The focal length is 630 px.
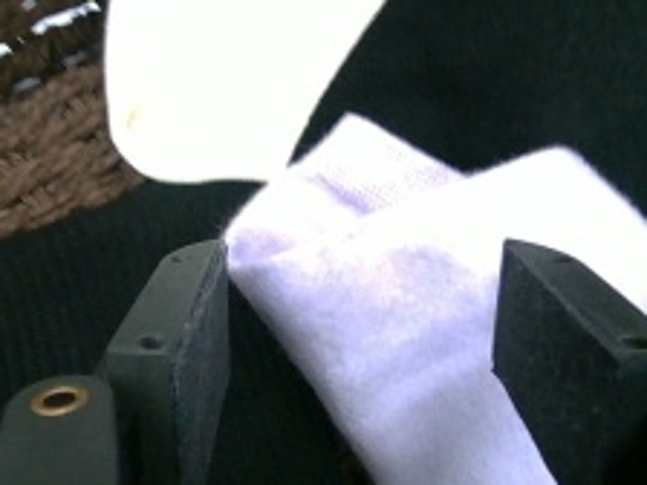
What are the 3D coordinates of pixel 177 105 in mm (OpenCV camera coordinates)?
(-35, -33, 150)

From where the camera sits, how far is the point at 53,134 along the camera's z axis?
0.164 metres

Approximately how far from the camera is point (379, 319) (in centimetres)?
12.0

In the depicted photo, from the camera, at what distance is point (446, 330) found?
0.101 metres

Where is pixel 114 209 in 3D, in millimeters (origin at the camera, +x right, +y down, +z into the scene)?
(-50, -8, 148)

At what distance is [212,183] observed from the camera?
5.98 inches

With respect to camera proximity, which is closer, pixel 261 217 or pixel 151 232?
pixel 261 217

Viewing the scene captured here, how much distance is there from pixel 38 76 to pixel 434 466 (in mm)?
142

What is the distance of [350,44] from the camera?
15.1cm

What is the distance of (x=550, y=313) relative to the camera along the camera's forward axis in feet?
0.274

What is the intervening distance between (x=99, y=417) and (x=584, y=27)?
128 millimetres

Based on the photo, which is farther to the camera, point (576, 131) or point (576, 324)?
point (576, 131)

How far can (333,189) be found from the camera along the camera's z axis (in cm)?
13.2

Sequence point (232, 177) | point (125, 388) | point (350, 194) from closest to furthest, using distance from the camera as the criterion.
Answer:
point (125, 388) → point (350, 194) → point (232, 177)

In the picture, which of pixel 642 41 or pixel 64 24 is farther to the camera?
pixel 64 24

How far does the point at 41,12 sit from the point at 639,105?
145mm

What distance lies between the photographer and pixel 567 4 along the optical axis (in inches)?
5.46

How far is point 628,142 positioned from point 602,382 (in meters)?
0.087

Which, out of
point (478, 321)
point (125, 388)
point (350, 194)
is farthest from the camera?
point (350, 194)

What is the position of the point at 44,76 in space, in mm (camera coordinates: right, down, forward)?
(-76, -45, 169)

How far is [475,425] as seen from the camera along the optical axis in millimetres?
104

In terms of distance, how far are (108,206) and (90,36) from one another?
0.176ft

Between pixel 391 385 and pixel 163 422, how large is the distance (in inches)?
2.38
